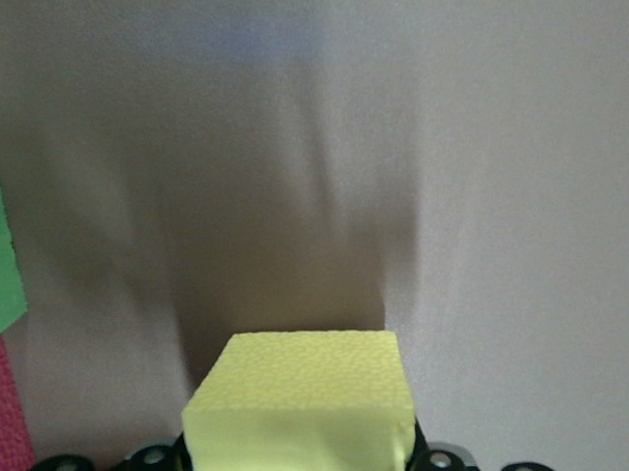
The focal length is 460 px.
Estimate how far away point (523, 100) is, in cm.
15.5
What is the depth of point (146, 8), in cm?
13.5
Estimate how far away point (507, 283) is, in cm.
17.7
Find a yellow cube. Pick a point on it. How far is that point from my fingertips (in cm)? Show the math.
Where the fingertips would meet: pixel (310, 431), depth ~ 16.4 cm
Yellow cube: pixel (300, 435), depth ~ 11.6 cm
Forward = object depth - fingertip depth = 11.6 - 16.4 = -4.8 cm
Right of the fingertips ~ 0.1 cm
Down from the fingertips ~ -1.7 cm
Straight-line distance = sqrt(forward**2 + right**2 + down**2) = sqrt((-4.8)**2 + 0.1**2 + (-1.7)**2) = 5.1 cm
